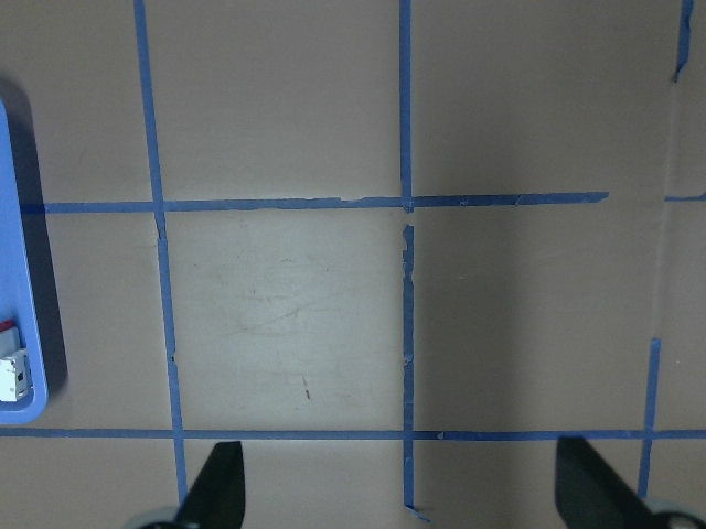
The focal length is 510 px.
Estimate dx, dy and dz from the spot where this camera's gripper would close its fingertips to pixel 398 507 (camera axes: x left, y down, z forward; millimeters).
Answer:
(-33, 199, 383)

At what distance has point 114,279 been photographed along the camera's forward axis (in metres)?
0.511

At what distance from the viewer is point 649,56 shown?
1.480ft

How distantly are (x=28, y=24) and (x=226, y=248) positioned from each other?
0.273m

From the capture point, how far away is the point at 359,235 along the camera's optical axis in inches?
19.37

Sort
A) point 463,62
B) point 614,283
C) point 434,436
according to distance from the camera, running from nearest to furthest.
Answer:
point 463,62 < point 614,283 < point 434,436

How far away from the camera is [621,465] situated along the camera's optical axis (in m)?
0.523

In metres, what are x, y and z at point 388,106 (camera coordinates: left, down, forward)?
(-0.030, -0.147, 0.469)

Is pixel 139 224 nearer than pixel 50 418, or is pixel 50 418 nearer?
pixel 139 224

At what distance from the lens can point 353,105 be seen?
470 mm

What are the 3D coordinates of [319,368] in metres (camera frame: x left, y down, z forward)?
(0.037, 0.104, 0.519)

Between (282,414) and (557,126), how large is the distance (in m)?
0.388

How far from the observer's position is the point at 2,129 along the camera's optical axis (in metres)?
0.460

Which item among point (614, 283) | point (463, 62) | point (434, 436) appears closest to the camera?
point (463, 62)

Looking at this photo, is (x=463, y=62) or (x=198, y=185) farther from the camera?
(x=198, y=185)

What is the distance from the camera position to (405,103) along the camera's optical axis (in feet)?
1.535

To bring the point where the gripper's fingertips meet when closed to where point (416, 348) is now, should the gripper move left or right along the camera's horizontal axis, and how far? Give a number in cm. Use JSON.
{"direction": "right", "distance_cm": 4.8}

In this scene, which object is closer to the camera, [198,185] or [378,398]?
[198,185]

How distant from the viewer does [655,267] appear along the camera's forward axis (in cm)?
48.5

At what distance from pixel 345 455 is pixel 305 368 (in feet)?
0.341

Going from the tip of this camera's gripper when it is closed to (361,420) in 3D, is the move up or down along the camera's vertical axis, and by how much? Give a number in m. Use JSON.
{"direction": "down", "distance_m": 0.101}

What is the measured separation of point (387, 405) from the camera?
0.523 meters

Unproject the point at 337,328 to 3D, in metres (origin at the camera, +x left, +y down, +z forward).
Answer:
(0.019, 0.062, 0.510)

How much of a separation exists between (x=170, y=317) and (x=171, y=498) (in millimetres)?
204

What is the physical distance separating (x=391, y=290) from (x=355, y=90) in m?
0.190

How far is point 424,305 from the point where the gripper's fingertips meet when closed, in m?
0.346

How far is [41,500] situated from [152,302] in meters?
0.270
